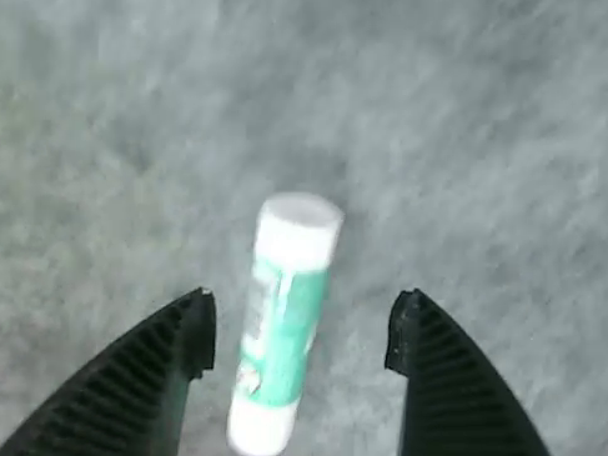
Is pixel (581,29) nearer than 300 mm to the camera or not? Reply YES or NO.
YES
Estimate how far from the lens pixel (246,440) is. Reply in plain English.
About 160 mm.
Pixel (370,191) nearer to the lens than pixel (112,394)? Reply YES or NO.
NO
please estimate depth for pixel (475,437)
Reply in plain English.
90 mm from the camera.
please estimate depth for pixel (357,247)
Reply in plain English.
About 154 mm from the camera.
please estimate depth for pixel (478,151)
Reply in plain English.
Roughly 142 mm.
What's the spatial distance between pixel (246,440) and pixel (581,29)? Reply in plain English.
Best guess: 132 mm.
